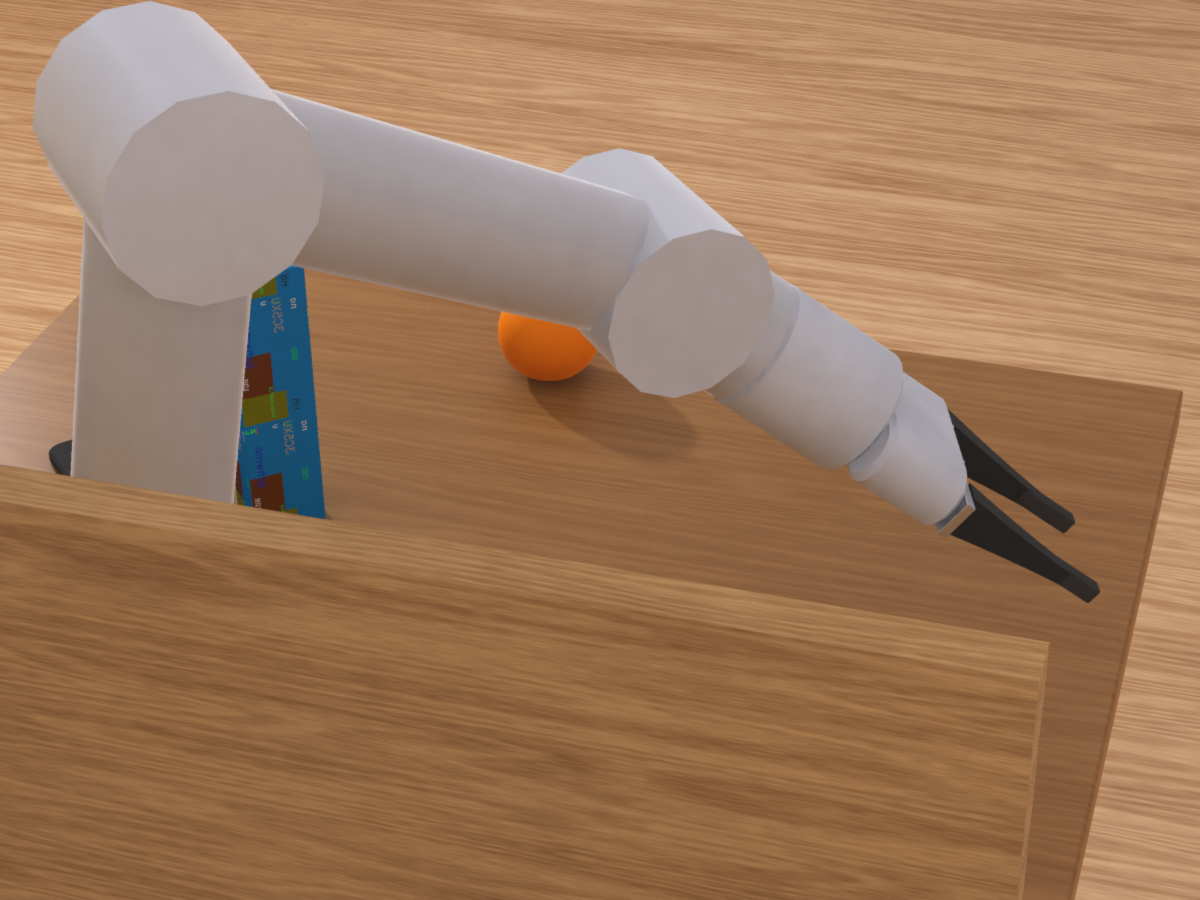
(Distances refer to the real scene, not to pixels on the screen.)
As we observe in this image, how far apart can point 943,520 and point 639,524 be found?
30.2 centimetres

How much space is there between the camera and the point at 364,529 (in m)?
0.825

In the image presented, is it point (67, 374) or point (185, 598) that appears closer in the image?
point (185, 598)

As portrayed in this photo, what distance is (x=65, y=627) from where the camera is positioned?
0.864 meters

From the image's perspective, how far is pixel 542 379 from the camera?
174.8cm

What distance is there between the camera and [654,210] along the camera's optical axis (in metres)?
1.269

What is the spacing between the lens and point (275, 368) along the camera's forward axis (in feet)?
5.086

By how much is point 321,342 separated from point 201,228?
0.789m

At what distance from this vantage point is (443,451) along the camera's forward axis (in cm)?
168.9

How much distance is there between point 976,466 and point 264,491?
453mm

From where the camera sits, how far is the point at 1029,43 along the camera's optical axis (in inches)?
171.78

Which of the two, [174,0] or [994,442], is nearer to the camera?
[994,442]

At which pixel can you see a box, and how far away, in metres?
(280, 404), 1.565 metres

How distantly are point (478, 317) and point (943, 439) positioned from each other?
1.815 ft

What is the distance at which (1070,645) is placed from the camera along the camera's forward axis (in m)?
1.502

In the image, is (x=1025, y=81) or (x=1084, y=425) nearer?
(x=1084, y=425)

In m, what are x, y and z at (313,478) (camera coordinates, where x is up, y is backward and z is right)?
(-0.018, -1.603, -0.181)

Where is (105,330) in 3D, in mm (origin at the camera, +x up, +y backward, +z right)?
(50, -1066, -208)
